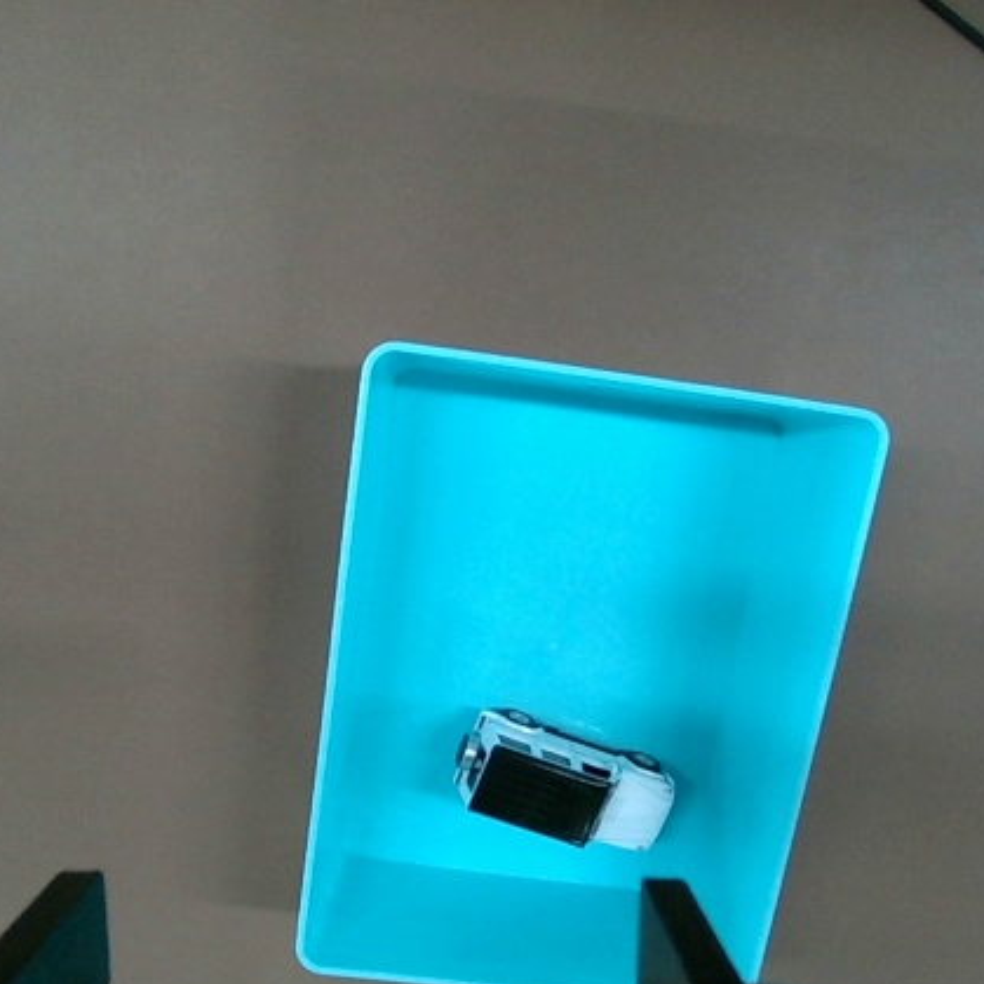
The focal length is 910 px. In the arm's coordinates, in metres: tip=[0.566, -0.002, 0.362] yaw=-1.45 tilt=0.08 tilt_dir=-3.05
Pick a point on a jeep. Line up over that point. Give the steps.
Jeep: at (564, 787)
Spot straight below the gripper: (415, 554)
Error right in the image ≈ 0.079 m
Error up in the image ≈ -0.120 m
Image right, in the arm's axes = (cos(yaw), sin(yaw)) = (cos(-1.45), sin(-1.45)) = (0.121, -0.993)
Image up, in the arm's axes = (-sin(yaw), cos(yaw)) = (0.993, 0.121)
Move = error right × image right + error up × image up = 0.079 × (0.121, -0.993) + (-0.120) × (0.993, 0.121) = (-0.110, -0.093) m
Target = tip + move = (0.566, -0.002) + (-0.110, -0.093) = (0.456, -0.095) m
Distance to move = √((-0.110)² + (-0.093)²) = 0.144 m
Lined up before moving (within 0.02 m)? 0.144 ≥ 0.02, so no
